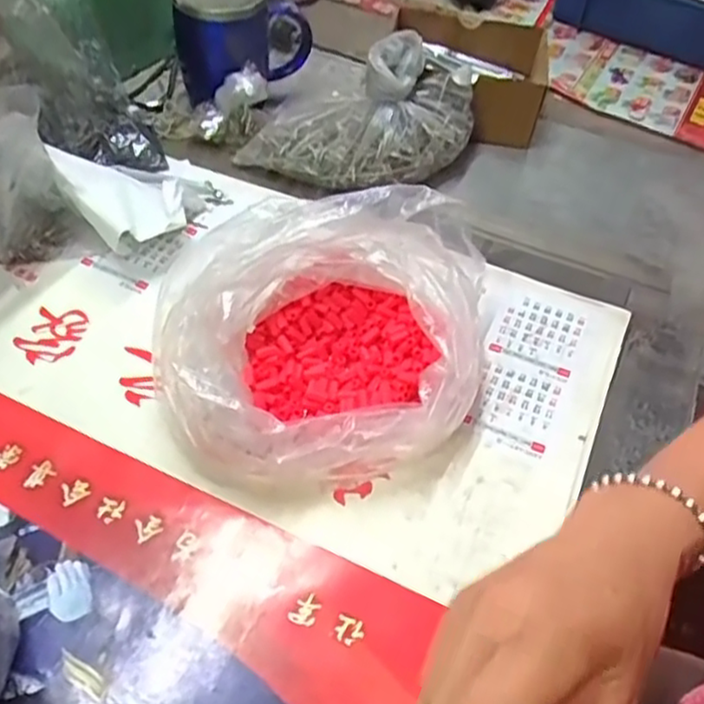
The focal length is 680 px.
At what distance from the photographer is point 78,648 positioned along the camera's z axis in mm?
376

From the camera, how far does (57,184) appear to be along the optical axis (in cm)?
53.6

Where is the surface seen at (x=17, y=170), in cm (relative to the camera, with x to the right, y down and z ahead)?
(-25.8, -14.0, 52.7)

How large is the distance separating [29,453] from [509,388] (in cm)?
33.3

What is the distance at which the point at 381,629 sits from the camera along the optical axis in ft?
1.285

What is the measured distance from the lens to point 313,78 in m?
0.760

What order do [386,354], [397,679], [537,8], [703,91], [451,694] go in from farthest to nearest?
[537,8] → [703,91] → [386,354] → [397,679] → [451,694]

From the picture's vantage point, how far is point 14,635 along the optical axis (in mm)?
357

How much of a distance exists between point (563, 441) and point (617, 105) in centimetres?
44.0

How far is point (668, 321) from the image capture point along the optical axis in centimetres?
55.1

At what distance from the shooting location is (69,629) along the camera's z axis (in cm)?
38.2

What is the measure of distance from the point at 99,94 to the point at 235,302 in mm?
284

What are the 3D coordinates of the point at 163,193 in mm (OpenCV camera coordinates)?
(-152, -128, 550)

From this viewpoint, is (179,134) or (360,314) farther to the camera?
(179,134)

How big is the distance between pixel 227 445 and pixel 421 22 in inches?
20.86

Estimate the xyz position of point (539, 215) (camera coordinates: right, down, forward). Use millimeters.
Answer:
(173, -126, 629)

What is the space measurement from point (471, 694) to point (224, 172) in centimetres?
51.1

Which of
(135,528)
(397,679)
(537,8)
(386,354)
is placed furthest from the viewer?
(537,8)

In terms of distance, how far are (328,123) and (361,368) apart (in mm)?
262

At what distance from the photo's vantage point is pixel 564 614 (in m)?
0.230

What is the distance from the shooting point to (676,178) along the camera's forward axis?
0.656 meters

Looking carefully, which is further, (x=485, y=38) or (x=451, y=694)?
(x=485, y=38)

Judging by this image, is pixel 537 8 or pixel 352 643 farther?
pixel 537 8
